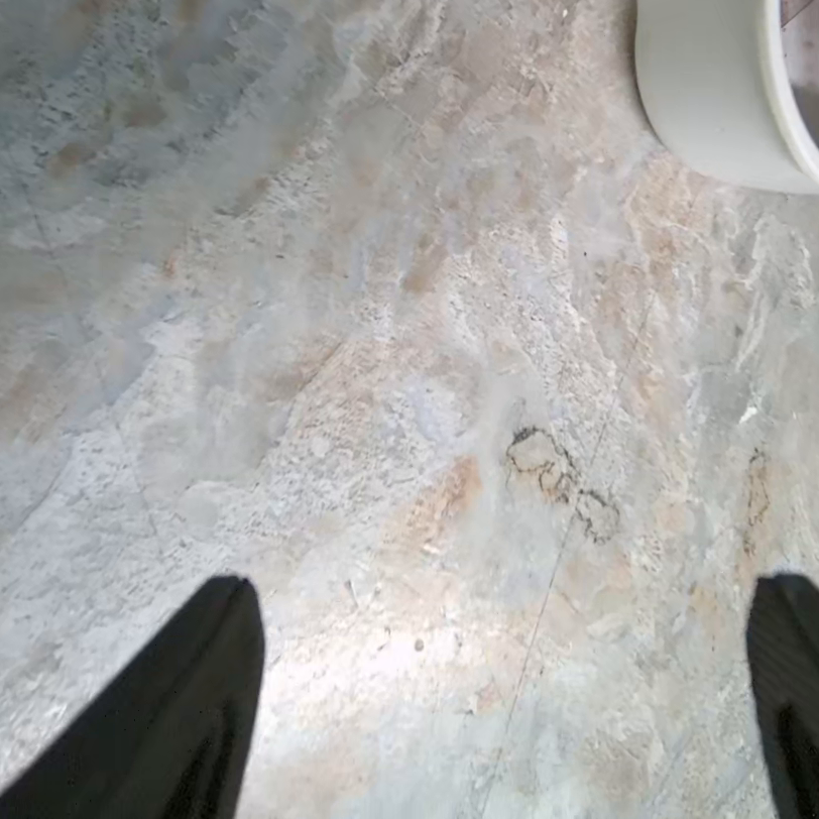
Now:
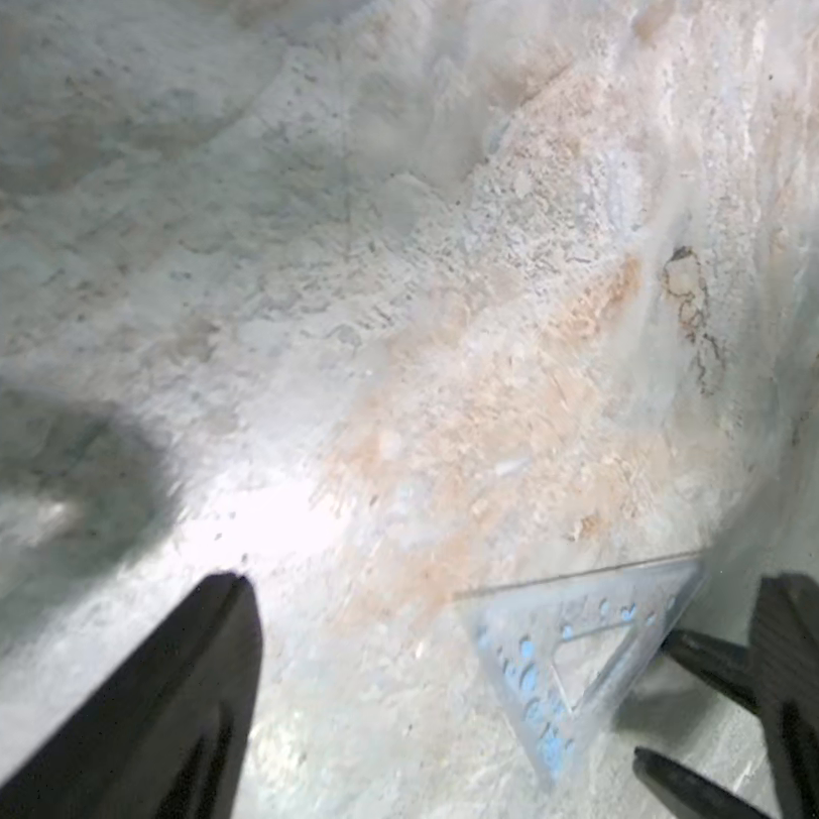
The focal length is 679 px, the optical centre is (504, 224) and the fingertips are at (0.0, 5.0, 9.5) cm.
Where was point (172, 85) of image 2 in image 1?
out of view
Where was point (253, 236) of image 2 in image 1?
[75, 572]
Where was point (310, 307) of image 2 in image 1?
[136, 605]
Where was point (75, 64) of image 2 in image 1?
out of view
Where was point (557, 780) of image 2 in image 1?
out of view
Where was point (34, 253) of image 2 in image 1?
out of view
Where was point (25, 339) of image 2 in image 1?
out of view
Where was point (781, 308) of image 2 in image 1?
[677, 435]
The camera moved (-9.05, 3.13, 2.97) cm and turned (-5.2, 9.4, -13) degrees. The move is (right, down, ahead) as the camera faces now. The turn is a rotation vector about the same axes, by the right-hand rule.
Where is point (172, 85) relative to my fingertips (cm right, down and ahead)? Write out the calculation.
In image 1: out of view, so can't triangulate
Depth by eye ≈ 9.4 cm
Right of the camera = (x − centre x) × depth ÷ focal length = (172 − 504) × 9.4 ÷ 679 = -4.6 cm
Down from the camera = (y − centre y) × depth ÷ focal length = (85 − 224) × 9.4 ÷ 679 = -1.9 cm
Offset = (right, down, depth) − fingertips = (-4.6, -1.9, 9.4) − (0.0, 5.0, 9.5) = (-4.6, -6.9, -0.1) cm
Between the fingers? no
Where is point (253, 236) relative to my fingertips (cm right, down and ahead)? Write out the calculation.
In image 1: (75, 572)
Lens distortion: small
With the camera's turn undone = (75, 572) rotated by (5.2, -9.4, 13) degrees = (-150, 413)
Shift in x = -150 − 253 = -403 px
Pixels from centre = -150 − 504 = -654 px
Depth = (focal length × move right − pixels from centre × move ahead) ÷ shift = (679 × (-9.05) − (-654) × 2.97) ÷ (-403) = (-6144.95 − (-1942.38)) ÷ (-403) = -4202.57 ÷ (-403) = 10.4 cm
Right of the camera = (x − centre x) × depth ÷ focal length = (253 − 504) × 10.4 ÷ 679 = -3.8 cm
Down from the camera = (y − centre y) × depth ÷ focal length = (236 − 224) × 10.4 ÷ 679 = 0.2 cm
Offset = (right, down, depth) − fingertips = (-3.8, 0.2, 10.4) − (0.0, 5.0, 9.5) = (-3.8, -4.8, 0.9) cm
Between the fingers? no
